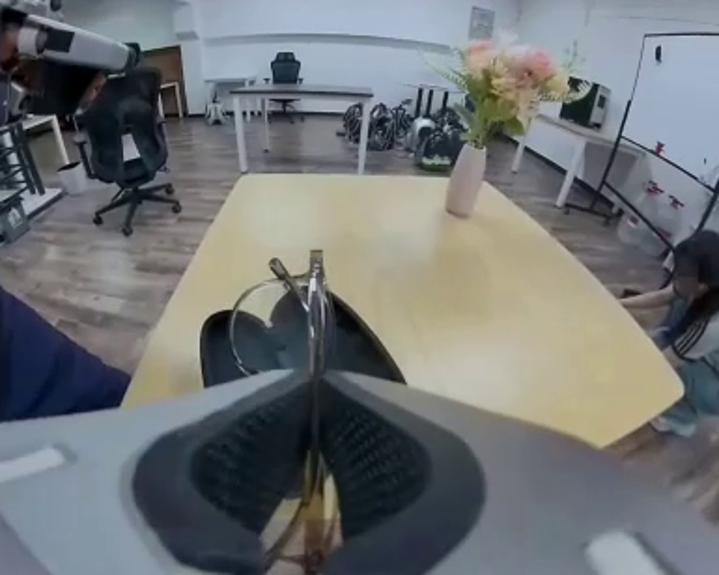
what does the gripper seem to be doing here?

handling a pair of glasses

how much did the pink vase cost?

can't tell from the photo

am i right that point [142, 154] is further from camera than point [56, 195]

No

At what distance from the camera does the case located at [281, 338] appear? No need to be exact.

Approx. 26 centimetres

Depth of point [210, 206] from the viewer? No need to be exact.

Approx. 192 centimetres

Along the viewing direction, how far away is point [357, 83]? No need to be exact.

Approx. 424 centimetres

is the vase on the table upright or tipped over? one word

upright

